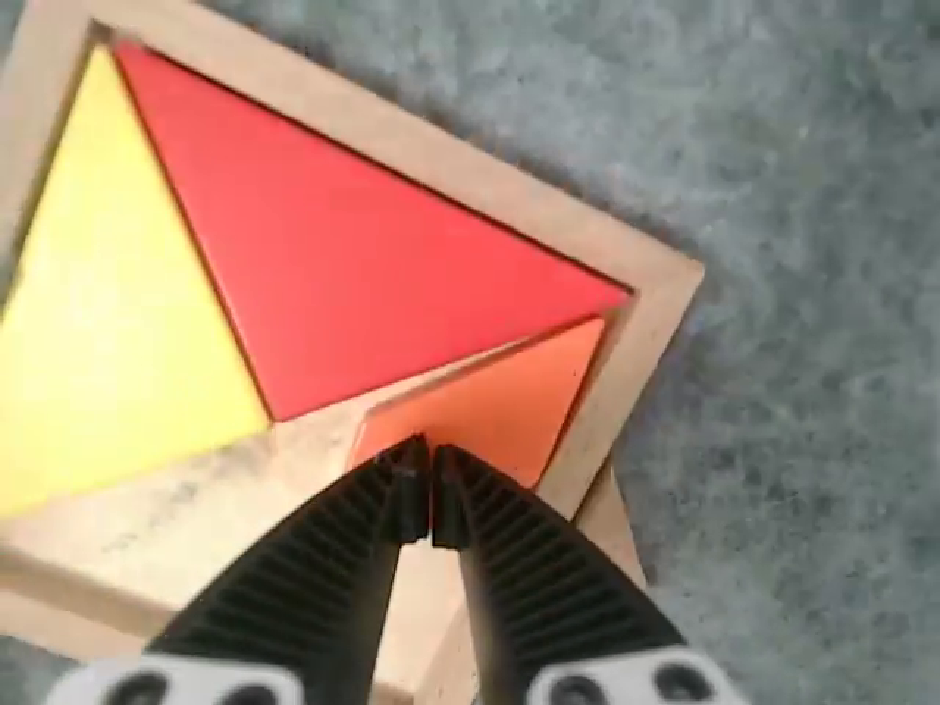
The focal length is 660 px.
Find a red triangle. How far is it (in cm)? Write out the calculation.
Location: (354, 265)
Endpoints: (261, 391), (373, 165)
Span in the image = √((373 − 261)² + (391 − 165)²) = 252 px
Real span ≈ 4.5 cm
Depth = focal length × real span ÷ span in the image = 660 × 4.5 ÷ 252 = 11.8 cm
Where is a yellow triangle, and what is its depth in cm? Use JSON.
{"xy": [119, 325], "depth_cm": 11.5}
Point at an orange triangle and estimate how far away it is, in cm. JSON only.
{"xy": [514, 410], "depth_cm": 12.6}
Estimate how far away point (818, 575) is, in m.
0.147
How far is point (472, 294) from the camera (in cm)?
11.8
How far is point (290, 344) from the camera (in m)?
0.118
